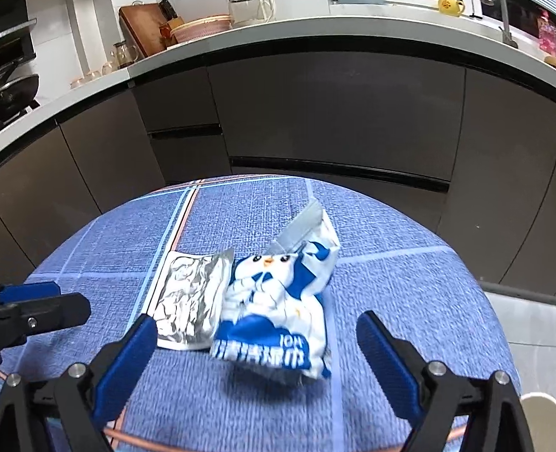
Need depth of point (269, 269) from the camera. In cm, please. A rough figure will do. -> It's about 14 centimetres away.
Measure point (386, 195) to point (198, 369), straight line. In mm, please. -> approx 677 millimetres
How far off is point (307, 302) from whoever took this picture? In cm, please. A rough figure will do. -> That's 14 centimetres.
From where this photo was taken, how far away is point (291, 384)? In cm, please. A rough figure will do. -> 14 centimetres, roughly.
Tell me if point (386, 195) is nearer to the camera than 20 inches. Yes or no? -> no
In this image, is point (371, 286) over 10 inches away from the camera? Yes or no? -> no
